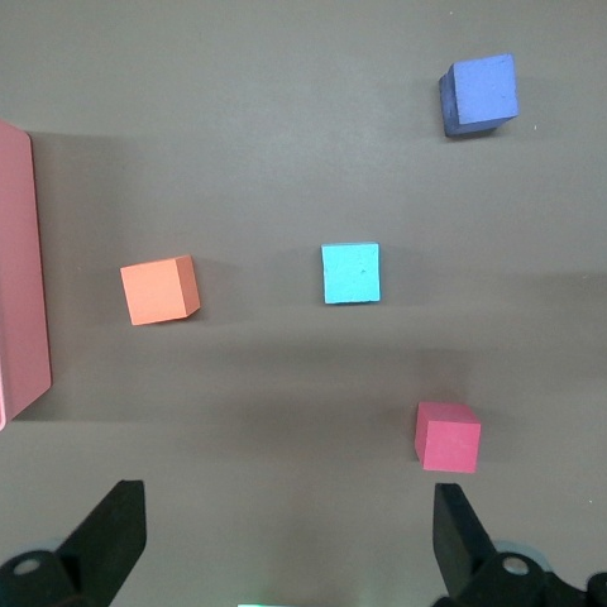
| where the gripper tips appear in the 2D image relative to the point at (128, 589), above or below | above |
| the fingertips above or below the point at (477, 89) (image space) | below |
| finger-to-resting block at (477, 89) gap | 444 mm |
